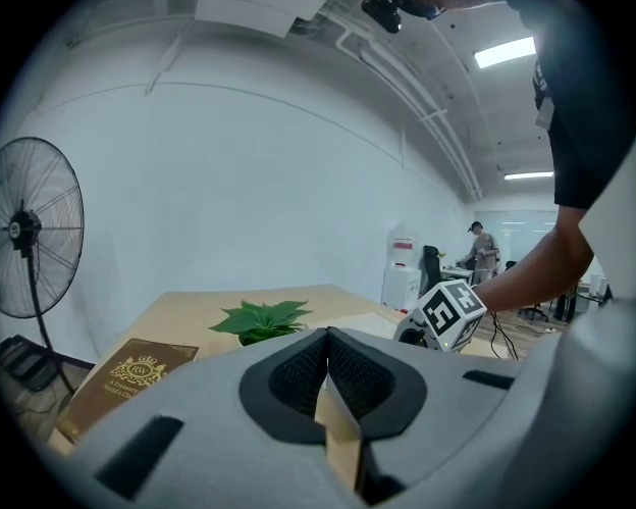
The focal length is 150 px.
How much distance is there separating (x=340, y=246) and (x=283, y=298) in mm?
668

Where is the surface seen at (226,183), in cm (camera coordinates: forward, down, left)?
(80.0, -42.7, 54.9)

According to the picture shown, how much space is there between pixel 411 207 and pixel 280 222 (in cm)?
171.8

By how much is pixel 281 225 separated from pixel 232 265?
39.8cm

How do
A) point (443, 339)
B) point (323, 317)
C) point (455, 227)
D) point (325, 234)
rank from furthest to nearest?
1. point (455, 227)
2. point (325, 234)
3. point (323, 317)
4. point (443, 339)

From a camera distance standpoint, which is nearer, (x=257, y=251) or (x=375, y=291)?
(x=257, y=251)

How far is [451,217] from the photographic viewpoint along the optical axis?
267.6 cm

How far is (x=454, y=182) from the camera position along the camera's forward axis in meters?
2.853

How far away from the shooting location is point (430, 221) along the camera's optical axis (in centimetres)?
211.8

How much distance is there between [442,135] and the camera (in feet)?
4.933

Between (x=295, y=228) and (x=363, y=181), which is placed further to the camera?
(x=363, y=181)

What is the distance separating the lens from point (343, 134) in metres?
1.194

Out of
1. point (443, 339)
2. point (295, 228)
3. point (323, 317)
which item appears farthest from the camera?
point (295, 228)

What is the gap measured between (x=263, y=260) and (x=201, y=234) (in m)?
0.404

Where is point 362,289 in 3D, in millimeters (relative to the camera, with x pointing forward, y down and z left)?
(1422, 333, -423)

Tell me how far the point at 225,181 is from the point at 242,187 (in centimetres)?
10.6

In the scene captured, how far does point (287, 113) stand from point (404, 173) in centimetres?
154.0

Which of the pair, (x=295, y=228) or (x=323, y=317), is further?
(x=295, y=228)

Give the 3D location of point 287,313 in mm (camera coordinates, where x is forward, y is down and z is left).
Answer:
(275, 110, 56)

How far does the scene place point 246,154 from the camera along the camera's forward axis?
0.835 metres

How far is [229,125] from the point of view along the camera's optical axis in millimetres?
753

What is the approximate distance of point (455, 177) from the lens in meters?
2.911

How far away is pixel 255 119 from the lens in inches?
32.52
